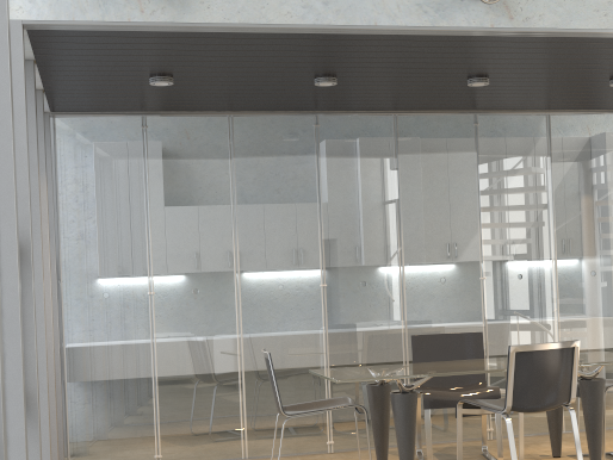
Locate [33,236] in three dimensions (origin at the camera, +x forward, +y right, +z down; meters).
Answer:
(6.16, -1.56, 0.04)

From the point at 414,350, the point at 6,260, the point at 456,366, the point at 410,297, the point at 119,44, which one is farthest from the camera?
the point at 410,297

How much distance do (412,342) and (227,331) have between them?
56.7 inches

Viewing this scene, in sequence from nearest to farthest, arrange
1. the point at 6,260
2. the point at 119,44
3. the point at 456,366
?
the point at 6,260
the point at 119,44
the point at 456,366

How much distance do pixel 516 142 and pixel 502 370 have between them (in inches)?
104

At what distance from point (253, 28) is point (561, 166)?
4071 mm

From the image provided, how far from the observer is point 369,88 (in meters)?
7.47

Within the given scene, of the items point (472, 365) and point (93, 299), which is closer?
point (472, 365)

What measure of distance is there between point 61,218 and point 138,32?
274cm

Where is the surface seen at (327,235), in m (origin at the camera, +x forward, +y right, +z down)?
(8.35, 0.17, 0.04)

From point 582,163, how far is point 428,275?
5.42ft

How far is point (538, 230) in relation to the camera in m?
8.73

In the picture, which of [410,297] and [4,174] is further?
[410,297]

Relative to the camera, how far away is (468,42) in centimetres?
611

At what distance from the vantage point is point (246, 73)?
6.78 meters

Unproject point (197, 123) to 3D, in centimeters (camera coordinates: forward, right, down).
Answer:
(824, -83, -82)

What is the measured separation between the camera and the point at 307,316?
27.2ft

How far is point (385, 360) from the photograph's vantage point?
841cm

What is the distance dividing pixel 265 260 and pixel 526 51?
2819mm

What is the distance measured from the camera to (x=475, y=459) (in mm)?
7645

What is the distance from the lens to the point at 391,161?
8.53m

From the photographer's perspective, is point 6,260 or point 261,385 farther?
point 261,385

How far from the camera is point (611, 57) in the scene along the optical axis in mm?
6682
